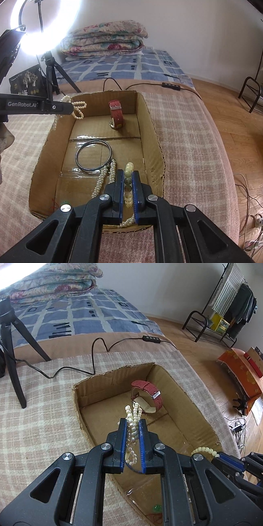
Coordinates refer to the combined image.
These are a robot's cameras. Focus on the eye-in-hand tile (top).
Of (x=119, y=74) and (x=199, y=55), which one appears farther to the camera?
(x=199, y=55)

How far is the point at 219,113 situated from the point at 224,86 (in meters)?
0.87

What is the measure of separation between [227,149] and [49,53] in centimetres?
100.2

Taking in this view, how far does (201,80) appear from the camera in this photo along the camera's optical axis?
136.1 centimetres

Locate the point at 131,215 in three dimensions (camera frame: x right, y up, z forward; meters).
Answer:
(0.002, -0.118, 0.147)

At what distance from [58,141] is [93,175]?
0.305 feet

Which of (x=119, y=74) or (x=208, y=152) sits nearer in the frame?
(x=208, y=152)

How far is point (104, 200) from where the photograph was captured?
0.07m

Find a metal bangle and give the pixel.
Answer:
(93, 156)

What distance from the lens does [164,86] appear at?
41.2cm

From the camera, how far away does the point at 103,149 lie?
0.23 m

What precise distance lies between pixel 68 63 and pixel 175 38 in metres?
1.15

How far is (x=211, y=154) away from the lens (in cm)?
21.3

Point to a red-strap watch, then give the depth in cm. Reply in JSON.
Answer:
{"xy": [117, 115], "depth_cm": 22.5}

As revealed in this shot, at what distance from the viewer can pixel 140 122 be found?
26.1 centimetres

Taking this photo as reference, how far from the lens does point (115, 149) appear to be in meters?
0.23

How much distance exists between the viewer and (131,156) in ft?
0.72

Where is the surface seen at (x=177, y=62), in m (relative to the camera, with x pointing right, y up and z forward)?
(0.570, 0.841, 1.277)

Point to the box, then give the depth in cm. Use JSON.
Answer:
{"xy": [151, 129], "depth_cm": 19.5}

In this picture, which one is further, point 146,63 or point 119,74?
point 146,63

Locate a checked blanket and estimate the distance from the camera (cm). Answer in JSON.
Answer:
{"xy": [189, 141], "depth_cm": 24.2}

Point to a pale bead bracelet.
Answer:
(129, 172)
